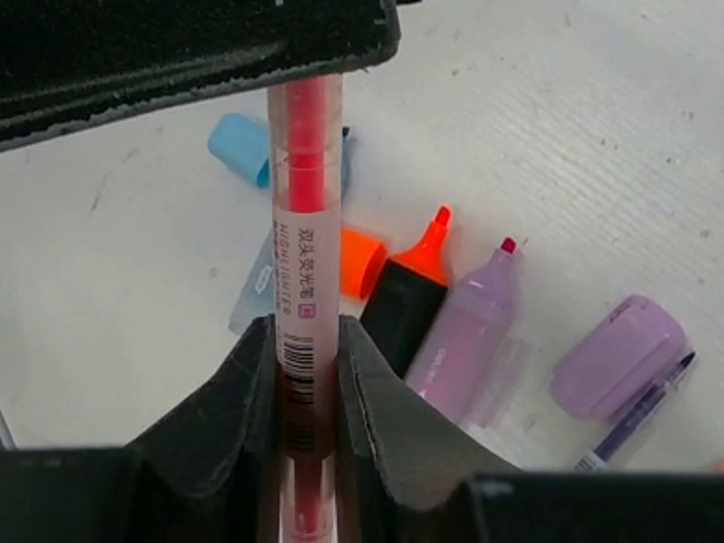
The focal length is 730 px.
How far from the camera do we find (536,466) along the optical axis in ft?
0.866

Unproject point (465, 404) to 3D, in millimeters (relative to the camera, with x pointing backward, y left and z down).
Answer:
(-272, -37, 48)

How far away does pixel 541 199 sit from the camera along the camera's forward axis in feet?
0.925

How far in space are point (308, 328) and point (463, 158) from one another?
0.669 ft

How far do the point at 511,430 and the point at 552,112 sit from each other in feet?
0.402

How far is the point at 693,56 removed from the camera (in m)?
0.268

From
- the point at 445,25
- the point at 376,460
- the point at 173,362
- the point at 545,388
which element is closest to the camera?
the point at 376,460

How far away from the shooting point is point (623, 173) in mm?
271

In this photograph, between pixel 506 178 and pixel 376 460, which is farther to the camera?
pixel 506 178

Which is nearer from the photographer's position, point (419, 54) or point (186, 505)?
point (186, 505)

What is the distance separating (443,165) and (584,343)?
0.095 meters

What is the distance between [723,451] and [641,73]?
135 mm

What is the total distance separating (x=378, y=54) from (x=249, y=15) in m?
0.015

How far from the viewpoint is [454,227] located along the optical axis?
29.5cm

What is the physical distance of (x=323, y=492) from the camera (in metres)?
0.119

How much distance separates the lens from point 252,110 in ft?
1.161

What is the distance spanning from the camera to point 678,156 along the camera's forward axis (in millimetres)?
264

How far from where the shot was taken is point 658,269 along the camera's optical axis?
0.850 ft

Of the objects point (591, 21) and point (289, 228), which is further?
point (591, 21)

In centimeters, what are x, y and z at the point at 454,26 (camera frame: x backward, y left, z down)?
(-31.5, -4.1, -10.7)

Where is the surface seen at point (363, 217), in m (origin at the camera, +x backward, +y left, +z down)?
(-0.314, -0.001, -0.023)

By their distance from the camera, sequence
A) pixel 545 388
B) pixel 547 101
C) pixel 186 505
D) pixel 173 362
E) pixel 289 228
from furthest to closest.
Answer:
pixel 173 362, pixel 547 101, pixel 545 388, pixel 289 228, pixel 186 505

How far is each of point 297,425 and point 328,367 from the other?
10 mm
